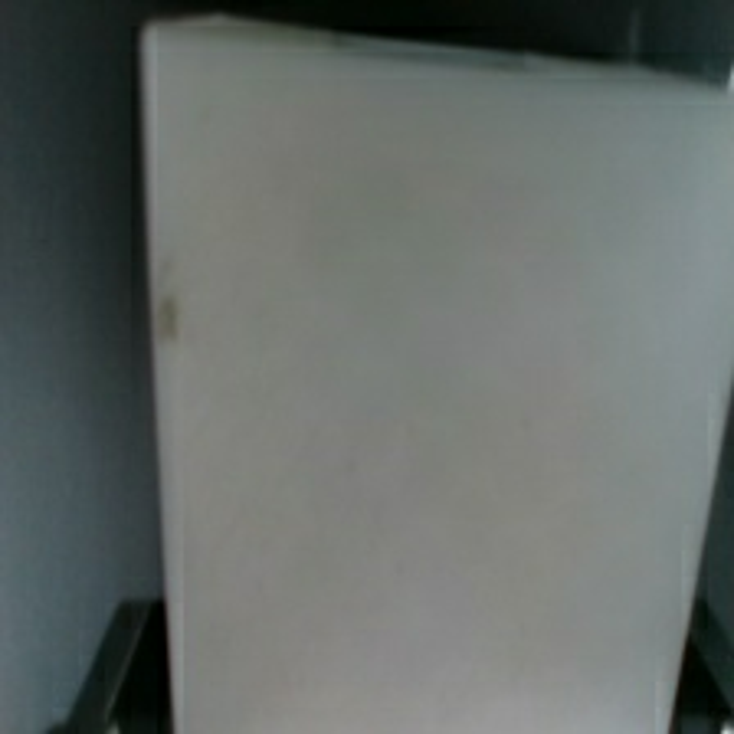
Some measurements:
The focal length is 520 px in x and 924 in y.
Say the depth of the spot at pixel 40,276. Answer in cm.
8.1 cm.

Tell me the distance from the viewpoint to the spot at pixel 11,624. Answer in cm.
9.3 cm.

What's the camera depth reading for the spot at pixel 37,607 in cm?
9.3 cm.

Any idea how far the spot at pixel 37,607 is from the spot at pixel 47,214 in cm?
4.1 cm.

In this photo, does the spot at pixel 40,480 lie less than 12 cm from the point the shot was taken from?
Yes.

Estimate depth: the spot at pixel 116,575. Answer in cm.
9.2 cm.

